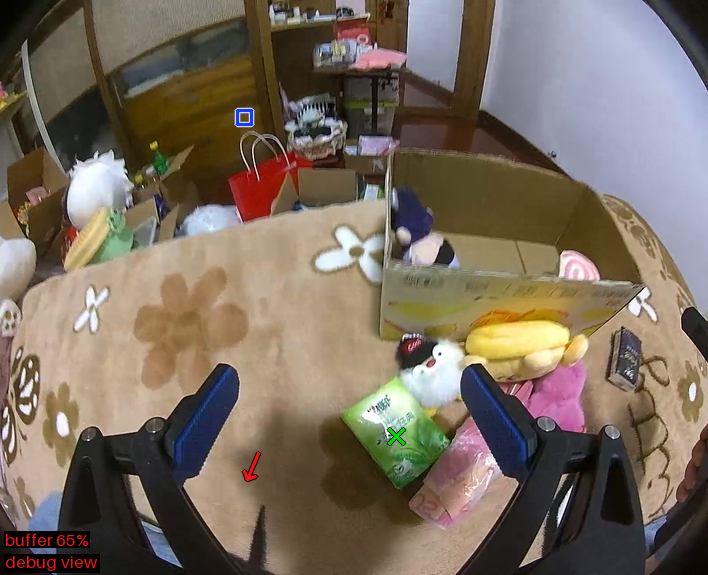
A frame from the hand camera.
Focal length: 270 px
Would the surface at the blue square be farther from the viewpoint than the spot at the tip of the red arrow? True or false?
True.
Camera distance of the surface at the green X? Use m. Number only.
0.169
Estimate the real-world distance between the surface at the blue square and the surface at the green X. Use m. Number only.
1.256
